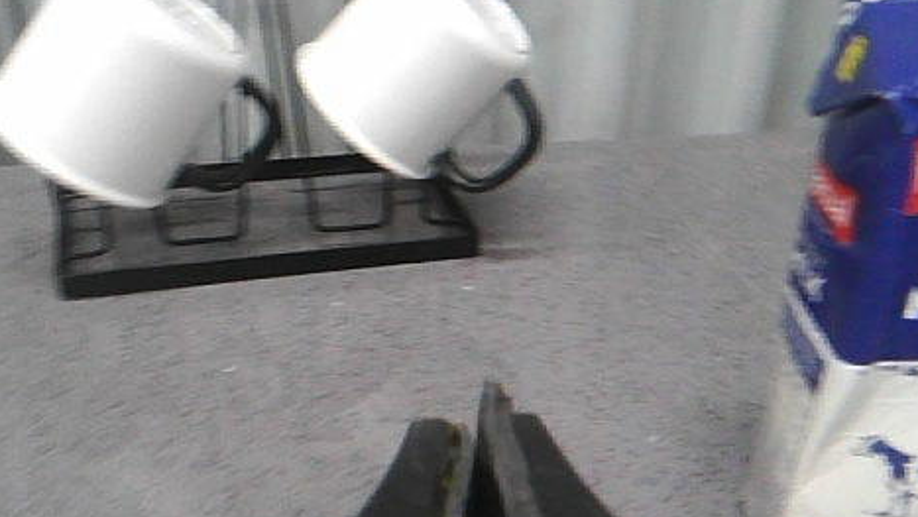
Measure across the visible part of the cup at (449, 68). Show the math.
Actual size ~ 11.1 cm
Edges: (364, 154), (510, 8)
Size in pixels = sqrt((510 - 364)**2 + (154 - 8)**2) = 206 px
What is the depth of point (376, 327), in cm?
48.4
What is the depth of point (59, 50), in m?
0.415
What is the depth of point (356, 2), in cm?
47.5
